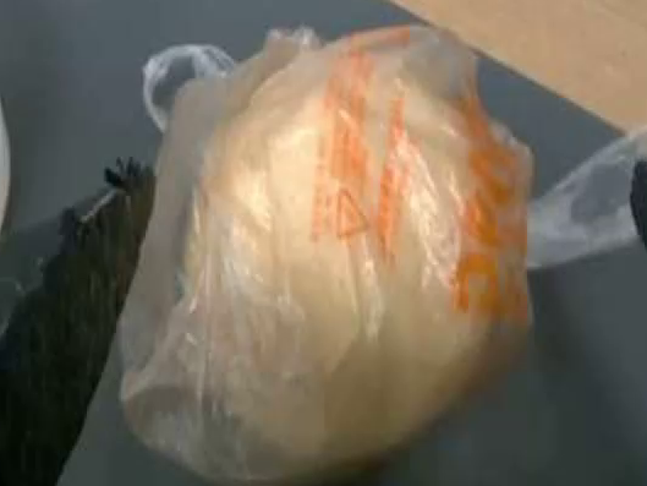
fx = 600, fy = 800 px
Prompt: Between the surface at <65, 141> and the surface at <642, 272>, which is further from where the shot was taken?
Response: the surface at <65, 141>

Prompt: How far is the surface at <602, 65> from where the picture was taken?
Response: around 20.4 cm

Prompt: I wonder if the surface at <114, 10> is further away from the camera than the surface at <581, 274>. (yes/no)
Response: yes

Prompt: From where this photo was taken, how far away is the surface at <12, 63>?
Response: around 22.8 cm

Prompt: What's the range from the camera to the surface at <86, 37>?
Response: around 23.4 cm

